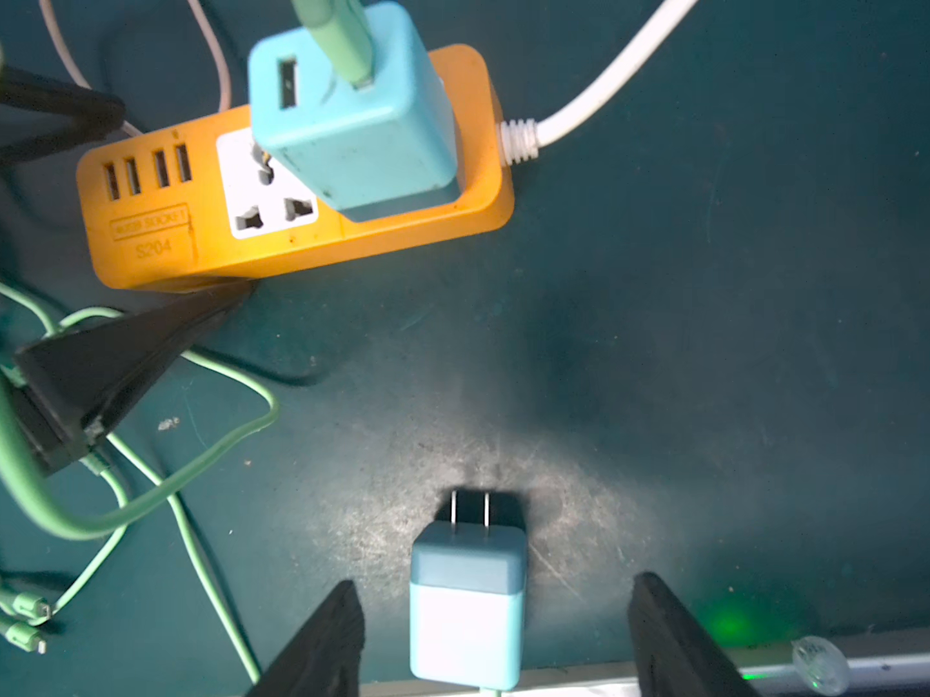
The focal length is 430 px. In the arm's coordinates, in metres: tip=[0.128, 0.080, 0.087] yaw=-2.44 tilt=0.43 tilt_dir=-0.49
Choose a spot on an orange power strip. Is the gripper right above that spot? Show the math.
Orange power strip: pixel (168, 248)
Spot straight below the gripper: (522, 482)
Gap right in the picture ≈ -0.127 m
Gap up in the picture ≈ 0.085 m
Picture right, in the arm's axes = (cos(yaw), sin(yaw)) = (cos(-2.44), sin(-2.44)) = (-0.764, -0.645)
Picture up, in the arm's axes = (-sin(yaw), cos(yaw)) = (0.645, -0.764)
Move = gap right * picture right + gap up * picture up = -0.127 * (-0.764, -0.645) + 0.085 * (0.645, -0.764) = (0.152, 0.017) m
New position = tip + move = (0.128, 0.080) + (0.152, 0.017) = (0.280, 0.097) m
Distance to move = sqrt(0.152^2 + 0.017^2) = 0.153 m
Lined up (within 0.02 m)? 0.153 >= 0.02, so no
